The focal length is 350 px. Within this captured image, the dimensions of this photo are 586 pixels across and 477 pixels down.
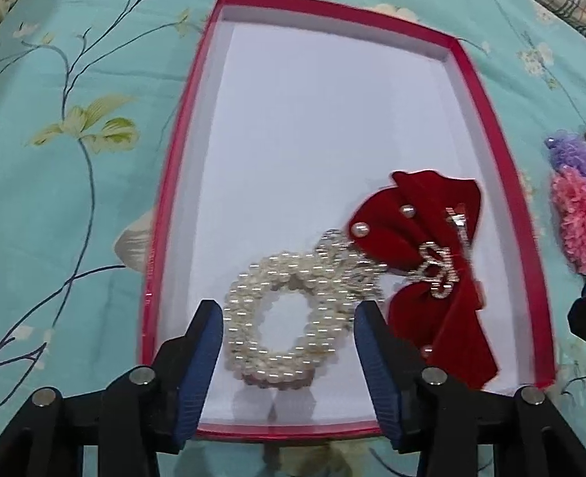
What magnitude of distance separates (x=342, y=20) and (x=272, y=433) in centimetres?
28.6

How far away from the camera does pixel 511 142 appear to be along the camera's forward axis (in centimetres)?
25.0

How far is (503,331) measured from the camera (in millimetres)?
181

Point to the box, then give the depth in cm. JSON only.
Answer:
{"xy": [192, 87], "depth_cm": 17.6}

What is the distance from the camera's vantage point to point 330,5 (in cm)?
23.0

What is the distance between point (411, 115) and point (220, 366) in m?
0.21

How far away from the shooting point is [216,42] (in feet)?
0.73

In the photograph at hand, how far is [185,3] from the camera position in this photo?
0.23 m

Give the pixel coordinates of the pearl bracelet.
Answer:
(285,315)

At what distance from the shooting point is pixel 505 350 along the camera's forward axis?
0.18m

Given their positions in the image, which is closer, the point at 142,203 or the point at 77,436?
the point at 77,436

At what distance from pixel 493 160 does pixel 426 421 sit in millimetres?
207

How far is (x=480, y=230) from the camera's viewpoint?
0.673 feet

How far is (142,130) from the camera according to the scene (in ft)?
0.61

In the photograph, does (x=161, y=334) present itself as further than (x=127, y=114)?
No

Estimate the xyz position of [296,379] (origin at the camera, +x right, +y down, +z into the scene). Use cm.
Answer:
(0.2, 6.4, 15.0)

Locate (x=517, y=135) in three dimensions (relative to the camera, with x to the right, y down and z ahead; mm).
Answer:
(204, -90, 258)

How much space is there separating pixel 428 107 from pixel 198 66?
6.70 inches

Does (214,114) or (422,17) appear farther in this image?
(422,17)
